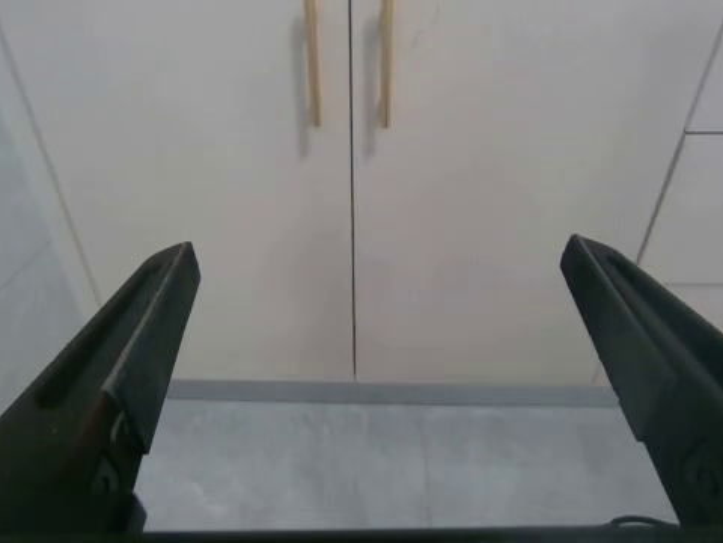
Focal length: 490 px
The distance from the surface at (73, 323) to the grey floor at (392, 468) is 57 cm.
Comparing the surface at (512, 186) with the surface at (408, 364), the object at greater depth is the surface at (408, 364).
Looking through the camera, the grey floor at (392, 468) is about 85 cm away.
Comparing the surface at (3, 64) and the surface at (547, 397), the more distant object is the surface at (547, 397).
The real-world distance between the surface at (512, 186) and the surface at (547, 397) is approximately 48 cm.
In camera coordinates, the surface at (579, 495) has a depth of 81 cm.
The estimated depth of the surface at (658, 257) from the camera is 72 cm.
